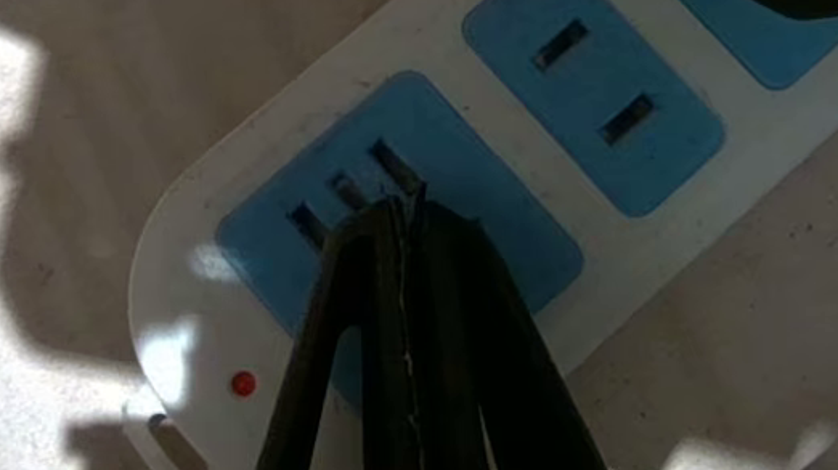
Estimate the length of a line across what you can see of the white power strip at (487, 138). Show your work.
Physical size ≈ 5.5 cm
Opposite edges: (381, 10), (633, 312)
Apparent size = √((633 − 381)² + (312 − 10)²) = 393 px
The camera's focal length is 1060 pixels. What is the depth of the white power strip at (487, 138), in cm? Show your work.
Distance = focal length × physical size / apparent size = 1060 × 5.5 / 393 = 14.8 cm
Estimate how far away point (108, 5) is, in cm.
17.7
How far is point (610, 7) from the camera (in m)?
0.150
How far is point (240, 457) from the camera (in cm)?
14.3
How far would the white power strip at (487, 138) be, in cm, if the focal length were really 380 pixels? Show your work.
Distance = focal length × physical size / apparent size = 380 × 5.5 / 393 = 5.3 cm
